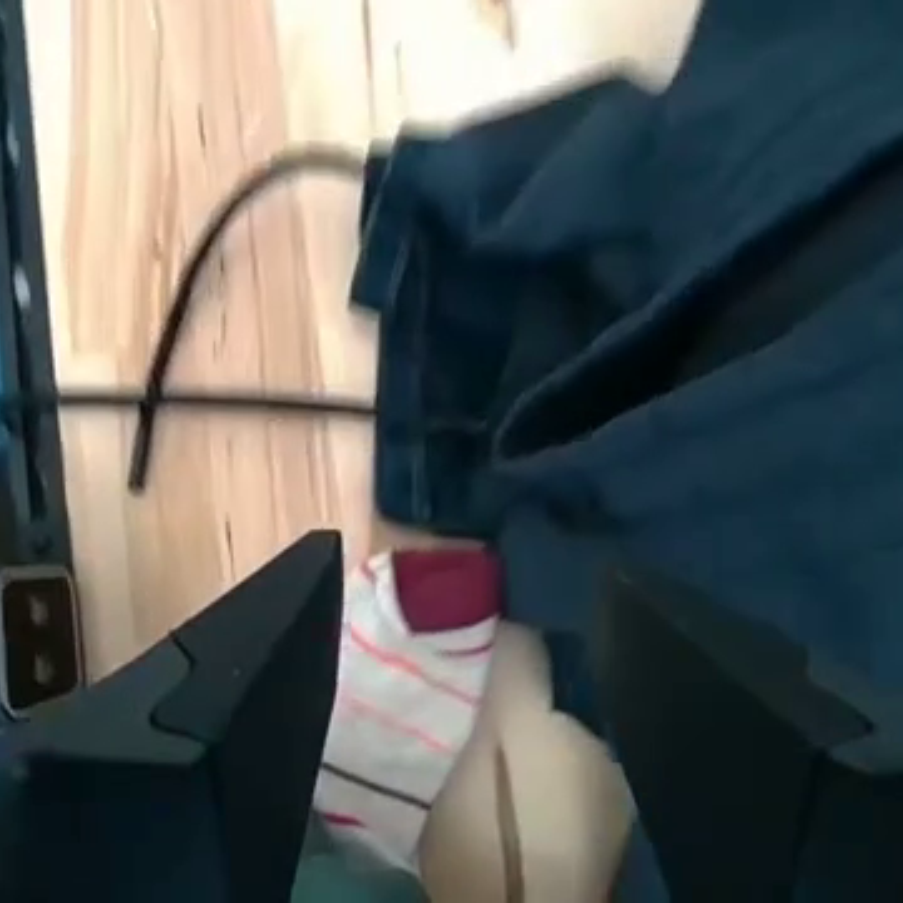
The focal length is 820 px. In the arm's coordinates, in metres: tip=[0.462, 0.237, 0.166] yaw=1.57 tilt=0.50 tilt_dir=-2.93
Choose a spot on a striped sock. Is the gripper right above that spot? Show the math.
Striped sock: at (387, 716)
Spot straight below the gripper: (483, 573)
Gap right in the picture ≈ -0.034 m
Gap up in the picture ≈ -0.049 m
Picture right, in the arm's axes = (cos(yaw), sin(yaw)) = (cos(1.57), sin(1.57)) = (0.001, 1.000)
Picture up, in the arm's axes = (-sin(yaw), cos(yaw)) = (-1.000, 0.001)
Move = gap right × picture right + gap up × picture up = -0.034 × (0.001, 1.000) + (-0.049) × (-1.000, 0.001) = (0.049, -0.034) m
New position = tip + move = (0.462, 0.237) + (0.049, -0.034) = (0.511, 0.203) m
Distance to move = √(0.049² + (-0.034)²) = 0.060 m
Lined up (within 0.02 m)? 0.060 ≥ 0.02, so no
